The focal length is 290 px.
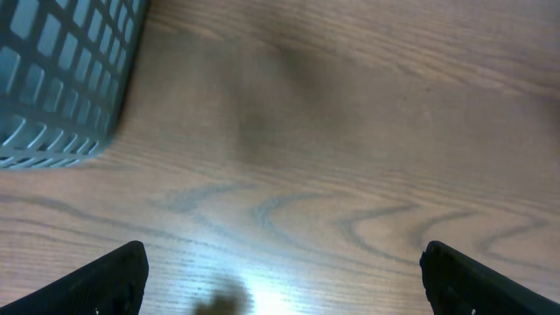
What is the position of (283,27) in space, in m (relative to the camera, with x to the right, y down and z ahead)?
(0.001, -0.178, 0.387)

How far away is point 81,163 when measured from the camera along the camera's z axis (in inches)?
13.24

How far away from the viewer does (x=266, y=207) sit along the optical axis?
0.353m

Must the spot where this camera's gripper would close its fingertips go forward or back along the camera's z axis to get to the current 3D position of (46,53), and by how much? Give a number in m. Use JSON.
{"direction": "forward", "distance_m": 0.097}

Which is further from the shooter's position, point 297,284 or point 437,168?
point 437,168

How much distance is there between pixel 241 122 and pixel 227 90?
0.045 m

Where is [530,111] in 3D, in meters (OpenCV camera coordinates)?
(0.363, -0.068, 0.411)

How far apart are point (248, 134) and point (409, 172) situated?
219 millimetres

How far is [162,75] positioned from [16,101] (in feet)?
0.654

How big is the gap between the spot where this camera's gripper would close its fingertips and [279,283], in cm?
27.5

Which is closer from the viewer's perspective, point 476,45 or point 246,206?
point 246,206

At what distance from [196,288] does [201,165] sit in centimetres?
14.5

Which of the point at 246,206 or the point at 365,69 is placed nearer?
the point at 246,206

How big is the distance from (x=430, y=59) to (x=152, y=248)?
0.447m

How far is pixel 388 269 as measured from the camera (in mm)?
359

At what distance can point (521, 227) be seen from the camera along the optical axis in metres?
0.386

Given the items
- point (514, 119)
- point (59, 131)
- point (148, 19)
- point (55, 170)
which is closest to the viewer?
point (59, 131)

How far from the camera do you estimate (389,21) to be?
40.5 cm

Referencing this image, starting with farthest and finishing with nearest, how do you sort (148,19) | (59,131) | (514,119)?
1. (514,119)
2. (148,19)
3. (59,131)

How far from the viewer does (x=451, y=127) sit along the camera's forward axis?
0.394 m

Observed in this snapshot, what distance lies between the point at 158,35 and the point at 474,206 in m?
0.478

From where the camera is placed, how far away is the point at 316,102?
1.239 feet

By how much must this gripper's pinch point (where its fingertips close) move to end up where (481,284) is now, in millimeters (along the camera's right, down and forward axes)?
(48, -3, -28)

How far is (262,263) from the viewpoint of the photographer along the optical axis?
1.128ft

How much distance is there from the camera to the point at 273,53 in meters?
0.380

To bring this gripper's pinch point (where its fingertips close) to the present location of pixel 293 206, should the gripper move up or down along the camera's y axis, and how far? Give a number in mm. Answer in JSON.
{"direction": "down", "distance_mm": 26}

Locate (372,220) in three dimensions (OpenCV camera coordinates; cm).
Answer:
(11.6, 8.1, 36.5)
